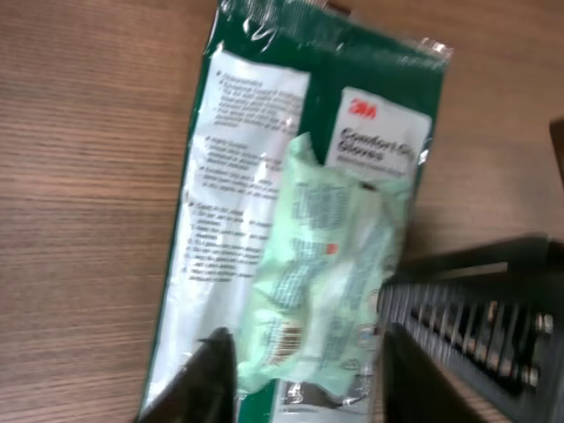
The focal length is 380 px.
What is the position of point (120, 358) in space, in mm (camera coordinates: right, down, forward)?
(-83, 76, 204)

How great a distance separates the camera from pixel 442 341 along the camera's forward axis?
15.2cm

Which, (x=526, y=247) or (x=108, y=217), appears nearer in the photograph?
(x=526, y=247)

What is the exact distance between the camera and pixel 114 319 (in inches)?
7.97

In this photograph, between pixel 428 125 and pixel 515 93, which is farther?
pixel 515 93

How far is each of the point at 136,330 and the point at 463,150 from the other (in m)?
0.221

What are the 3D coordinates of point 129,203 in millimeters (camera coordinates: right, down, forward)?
(-76, -4, 201)

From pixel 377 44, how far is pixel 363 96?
0.033 m

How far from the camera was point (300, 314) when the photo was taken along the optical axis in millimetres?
179

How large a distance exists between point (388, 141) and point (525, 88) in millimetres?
123

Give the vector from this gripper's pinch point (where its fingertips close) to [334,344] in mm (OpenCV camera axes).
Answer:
(16, 29, 84)

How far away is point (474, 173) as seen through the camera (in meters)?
0.242

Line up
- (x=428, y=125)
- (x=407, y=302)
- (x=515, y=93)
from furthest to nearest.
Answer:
1. (x=515, y=93)
2. (x=428, y=125)
3. (x=407, y=302)

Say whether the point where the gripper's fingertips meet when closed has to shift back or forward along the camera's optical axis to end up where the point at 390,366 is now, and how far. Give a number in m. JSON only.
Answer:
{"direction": "back", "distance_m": 0.023}

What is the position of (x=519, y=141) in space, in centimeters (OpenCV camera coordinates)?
(16.5, -4.9, 24.8)

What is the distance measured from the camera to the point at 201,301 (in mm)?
193

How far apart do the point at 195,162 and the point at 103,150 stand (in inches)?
1.80

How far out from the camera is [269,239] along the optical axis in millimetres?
187

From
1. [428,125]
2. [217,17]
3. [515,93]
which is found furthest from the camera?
[515,93]

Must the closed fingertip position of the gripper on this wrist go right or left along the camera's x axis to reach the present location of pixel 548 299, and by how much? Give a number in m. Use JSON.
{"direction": "right", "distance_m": 0.084}

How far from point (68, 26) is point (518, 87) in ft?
0.882

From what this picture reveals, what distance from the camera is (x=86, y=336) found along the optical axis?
200mm

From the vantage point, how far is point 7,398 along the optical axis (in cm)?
19.5

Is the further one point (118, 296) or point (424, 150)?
point (424, 150)

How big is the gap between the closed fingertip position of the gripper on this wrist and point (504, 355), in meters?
0.088

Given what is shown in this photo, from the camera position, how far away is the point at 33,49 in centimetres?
18.9

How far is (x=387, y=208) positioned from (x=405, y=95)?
0.239ft
